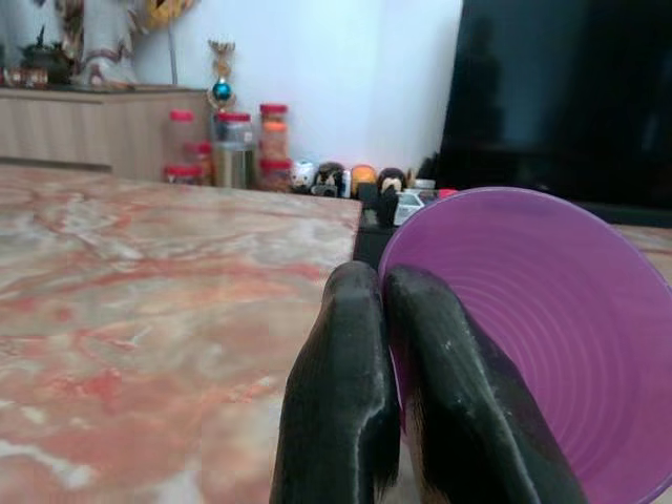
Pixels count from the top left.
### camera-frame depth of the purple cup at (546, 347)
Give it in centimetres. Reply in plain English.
I'd estimate 13.0cm.

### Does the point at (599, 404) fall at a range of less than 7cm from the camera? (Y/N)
N.

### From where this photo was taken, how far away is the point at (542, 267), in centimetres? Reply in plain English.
The camera is 12.8cm from the point at (542, 267).

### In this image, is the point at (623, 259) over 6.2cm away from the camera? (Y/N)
Y.

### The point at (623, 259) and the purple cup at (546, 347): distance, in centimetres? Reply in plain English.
I get 3.5cm.

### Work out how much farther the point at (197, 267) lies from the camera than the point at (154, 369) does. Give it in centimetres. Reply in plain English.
Roughly 17.9cm farther from the camera.

